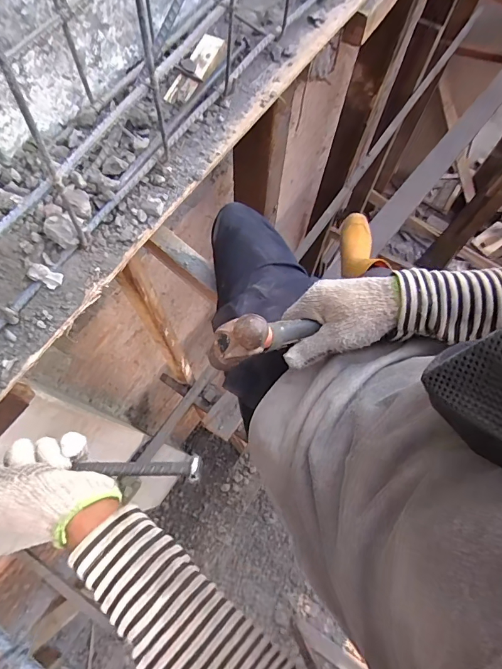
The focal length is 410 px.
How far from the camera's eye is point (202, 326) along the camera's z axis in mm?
1694

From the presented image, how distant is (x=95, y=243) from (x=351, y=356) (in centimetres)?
35.1

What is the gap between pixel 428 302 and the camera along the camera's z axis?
16.03 inches

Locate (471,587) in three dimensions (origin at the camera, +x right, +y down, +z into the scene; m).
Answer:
(0.101, 0.116, 0.195)

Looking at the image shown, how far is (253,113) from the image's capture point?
2.000 feet

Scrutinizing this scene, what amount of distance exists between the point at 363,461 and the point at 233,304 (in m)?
0.268

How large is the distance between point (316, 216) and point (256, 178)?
1.464 m

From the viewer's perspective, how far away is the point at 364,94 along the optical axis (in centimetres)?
142.0

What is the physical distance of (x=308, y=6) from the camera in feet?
2.212

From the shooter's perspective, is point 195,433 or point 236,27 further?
point 195,433

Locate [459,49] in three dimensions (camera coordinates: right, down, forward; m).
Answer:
(1.120, -1.543, 2.235)

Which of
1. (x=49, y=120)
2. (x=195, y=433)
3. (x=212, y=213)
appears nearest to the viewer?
(x=49, y=120)

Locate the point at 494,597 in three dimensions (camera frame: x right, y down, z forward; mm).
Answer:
(105, 113, 184)

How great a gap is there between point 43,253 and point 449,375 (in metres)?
0.456

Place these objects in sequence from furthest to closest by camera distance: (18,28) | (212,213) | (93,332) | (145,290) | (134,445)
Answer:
(134,445) → (212,213) → (93,332) → (145,290) → (18,28)

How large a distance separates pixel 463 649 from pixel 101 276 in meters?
0.487

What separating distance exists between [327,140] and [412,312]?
1.612 m

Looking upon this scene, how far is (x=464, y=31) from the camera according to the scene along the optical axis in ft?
6.655

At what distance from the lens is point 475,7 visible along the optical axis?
190.5cm

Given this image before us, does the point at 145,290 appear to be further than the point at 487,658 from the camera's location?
Yes

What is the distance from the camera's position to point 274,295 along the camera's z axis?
548 millimetres

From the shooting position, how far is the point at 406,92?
7.240ft

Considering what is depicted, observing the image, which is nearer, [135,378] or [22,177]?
[22,177]
